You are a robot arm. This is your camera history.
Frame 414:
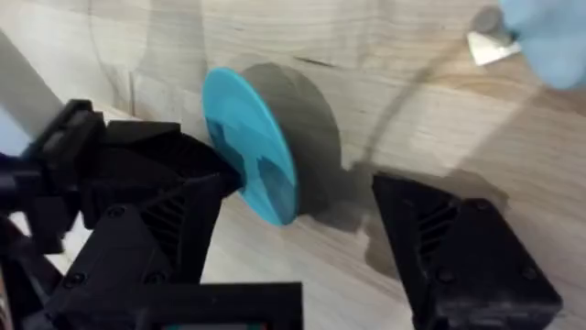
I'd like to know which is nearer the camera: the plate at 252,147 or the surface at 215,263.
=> It looks like the plate at 252,147 is nearer.
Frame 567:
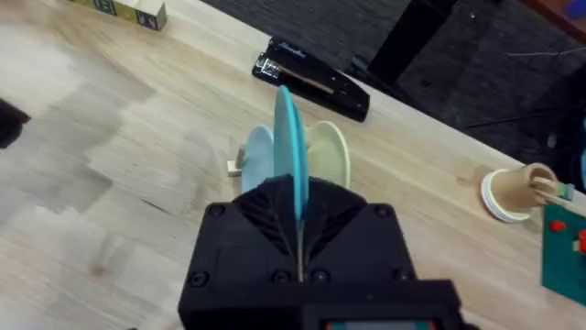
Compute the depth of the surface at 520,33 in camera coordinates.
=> Close to 88.0 in.
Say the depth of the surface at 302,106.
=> Looks like 19.7 in.
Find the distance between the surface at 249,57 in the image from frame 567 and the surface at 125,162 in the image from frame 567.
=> Best guess: 9.2 in.
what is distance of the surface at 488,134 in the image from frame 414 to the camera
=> Maybe 6.6 in.
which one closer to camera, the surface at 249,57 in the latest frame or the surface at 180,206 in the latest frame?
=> Should be the surface at 180,206 in the latest frame.
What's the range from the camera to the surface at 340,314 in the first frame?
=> Somewhere near 9.8 in.
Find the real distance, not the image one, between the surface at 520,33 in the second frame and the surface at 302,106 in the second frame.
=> Straight line: 94.9 in.
